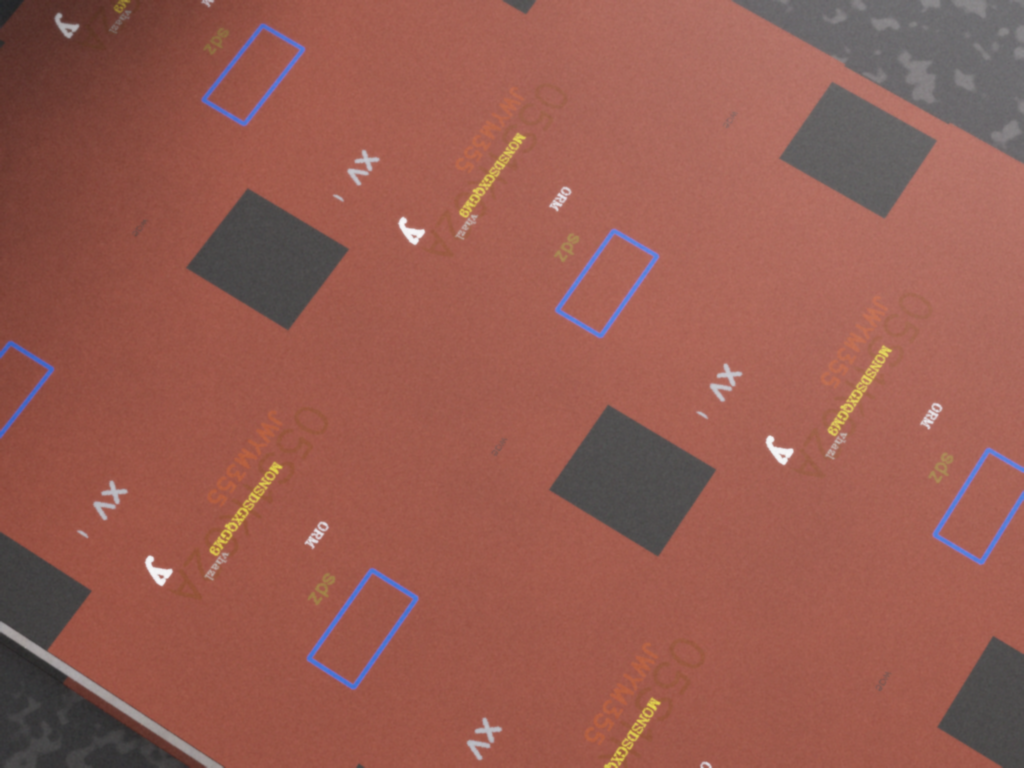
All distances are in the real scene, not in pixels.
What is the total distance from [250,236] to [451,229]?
36 mm

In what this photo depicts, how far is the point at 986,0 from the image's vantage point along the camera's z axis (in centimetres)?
53.1

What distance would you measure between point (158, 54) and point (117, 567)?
0.099 metres

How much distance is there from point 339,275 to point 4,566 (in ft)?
0.253

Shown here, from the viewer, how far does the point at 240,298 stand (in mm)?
484

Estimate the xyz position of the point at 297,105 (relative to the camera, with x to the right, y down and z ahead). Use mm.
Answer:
(-39, -50, 499)

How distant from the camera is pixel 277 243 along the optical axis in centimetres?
48.8

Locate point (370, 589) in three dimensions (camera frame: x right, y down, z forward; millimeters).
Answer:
(-24, 34, 463)

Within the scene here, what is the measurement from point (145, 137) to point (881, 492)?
146 mm

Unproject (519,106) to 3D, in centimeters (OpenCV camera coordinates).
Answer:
(0.1, -5.0, 49.9)

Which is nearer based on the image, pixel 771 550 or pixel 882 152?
pixel 771 550

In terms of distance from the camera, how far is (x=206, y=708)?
455mm

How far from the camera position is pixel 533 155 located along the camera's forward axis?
49.6 cm

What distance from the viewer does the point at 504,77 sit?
0.502 metres

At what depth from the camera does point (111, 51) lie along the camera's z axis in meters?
0.503

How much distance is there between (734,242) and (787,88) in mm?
33

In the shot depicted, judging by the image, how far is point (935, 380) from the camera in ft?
1.571

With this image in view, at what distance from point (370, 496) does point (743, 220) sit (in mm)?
84

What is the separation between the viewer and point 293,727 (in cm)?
45.4
